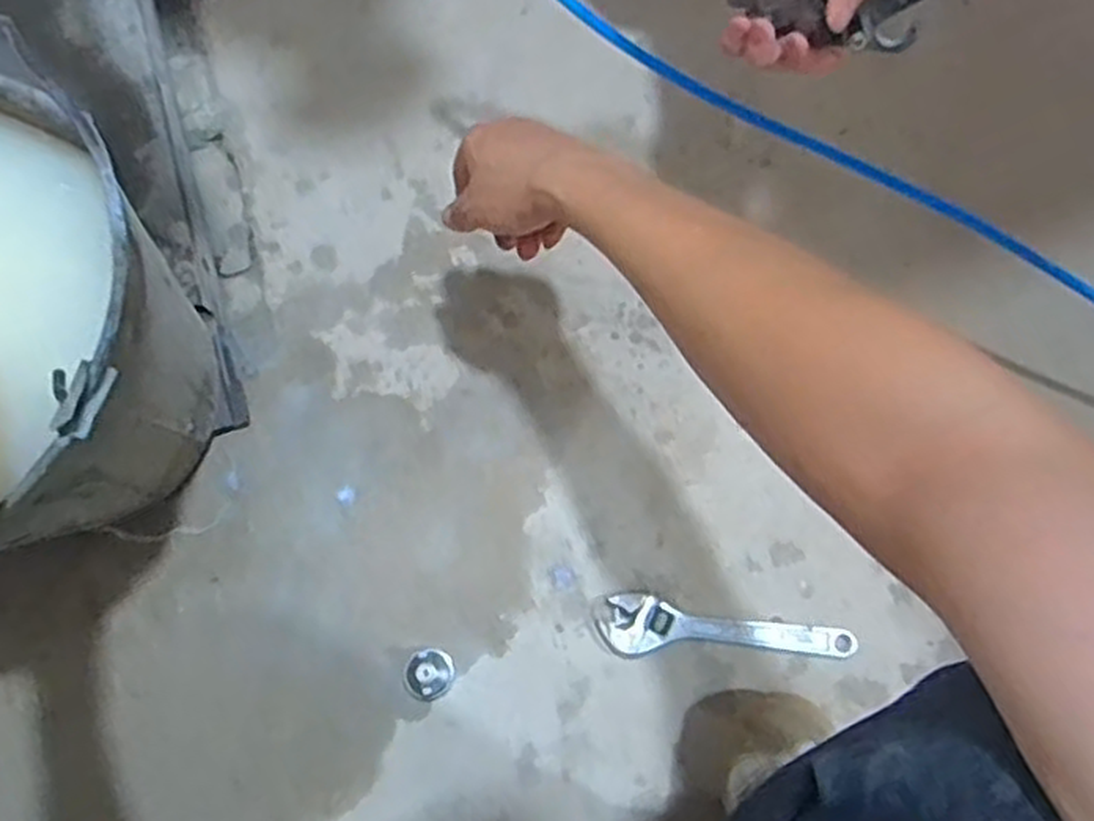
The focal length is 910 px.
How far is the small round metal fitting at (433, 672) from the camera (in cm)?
69.8
